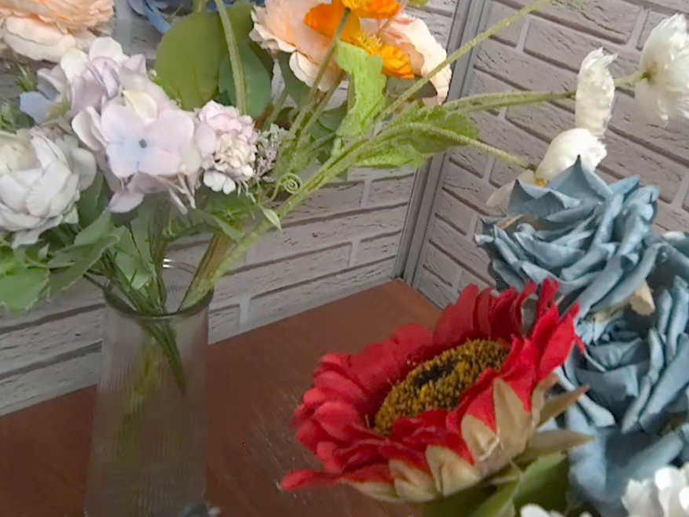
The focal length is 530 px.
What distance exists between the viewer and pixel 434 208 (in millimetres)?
850

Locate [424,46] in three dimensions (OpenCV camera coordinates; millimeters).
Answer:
(58, -141, 365)

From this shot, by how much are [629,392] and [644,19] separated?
1.771 ft

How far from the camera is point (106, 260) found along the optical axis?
366 millimetres

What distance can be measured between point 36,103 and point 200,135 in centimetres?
10.8

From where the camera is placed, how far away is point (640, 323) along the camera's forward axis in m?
0.175

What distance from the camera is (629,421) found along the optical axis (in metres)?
0.152

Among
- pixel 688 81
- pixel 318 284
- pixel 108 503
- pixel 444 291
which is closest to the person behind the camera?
pixel 688 81

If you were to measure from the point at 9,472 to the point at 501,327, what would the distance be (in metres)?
0.500

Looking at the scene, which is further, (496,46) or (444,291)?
(444,291)

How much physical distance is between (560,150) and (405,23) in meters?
0.160

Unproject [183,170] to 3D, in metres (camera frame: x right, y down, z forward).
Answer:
(-0.079, -0.044, 0.303)

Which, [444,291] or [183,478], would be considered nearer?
[183,478]

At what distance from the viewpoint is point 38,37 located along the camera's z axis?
35.6 centimetres

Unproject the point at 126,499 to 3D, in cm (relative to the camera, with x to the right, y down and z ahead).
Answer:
(-15.8, 17.1, 47.6)

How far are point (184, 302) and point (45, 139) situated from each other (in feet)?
0.495

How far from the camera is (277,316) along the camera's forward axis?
2.575 feet

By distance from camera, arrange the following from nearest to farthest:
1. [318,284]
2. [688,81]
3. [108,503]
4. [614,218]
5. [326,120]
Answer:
[614,218]
[688,81]
[326,120]
[108,503]
[318,284]

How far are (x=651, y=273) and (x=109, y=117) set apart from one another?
0.863 feet

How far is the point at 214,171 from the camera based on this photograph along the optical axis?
329 mm

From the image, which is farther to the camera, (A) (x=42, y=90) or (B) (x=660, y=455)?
(A) (x=42, y=90)

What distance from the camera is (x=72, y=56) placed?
353 mm

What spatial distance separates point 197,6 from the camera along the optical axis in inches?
16.57
